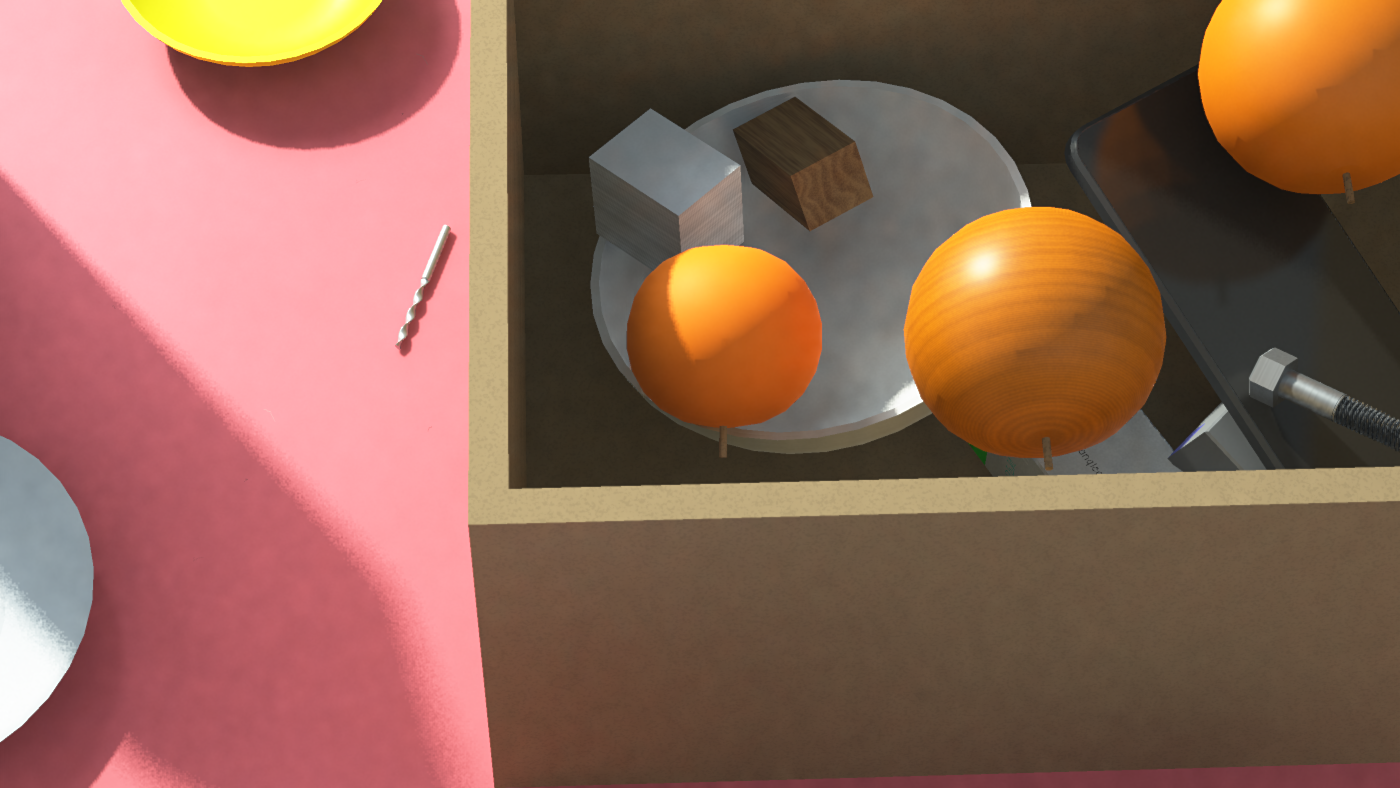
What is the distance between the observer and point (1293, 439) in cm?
99.1

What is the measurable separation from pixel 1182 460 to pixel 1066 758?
10.7cm

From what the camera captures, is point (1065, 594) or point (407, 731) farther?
point (407, 731)

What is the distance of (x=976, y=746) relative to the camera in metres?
0.977

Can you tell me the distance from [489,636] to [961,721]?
0.528 ft

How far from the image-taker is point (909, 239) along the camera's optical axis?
41.49 inches

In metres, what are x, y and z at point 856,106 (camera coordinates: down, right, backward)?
(-0.101, 0.055, -1.057)

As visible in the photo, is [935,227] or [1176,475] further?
[935,227]

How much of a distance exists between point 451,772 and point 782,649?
0.139 metres

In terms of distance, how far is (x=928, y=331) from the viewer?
91.6cm

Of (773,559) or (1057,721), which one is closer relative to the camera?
(773,559)

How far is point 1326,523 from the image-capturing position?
0.864 m

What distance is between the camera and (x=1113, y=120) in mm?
1012

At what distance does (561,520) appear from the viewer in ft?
2.780

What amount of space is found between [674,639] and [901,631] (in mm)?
68

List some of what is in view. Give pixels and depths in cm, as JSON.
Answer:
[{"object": "block", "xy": [664, 192], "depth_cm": 99.6}]

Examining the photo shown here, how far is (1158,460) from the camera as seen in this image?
3.323 feet

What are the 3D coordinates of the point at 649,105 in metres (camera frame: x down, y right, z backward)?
(-0.104, -0.018, -1.090)
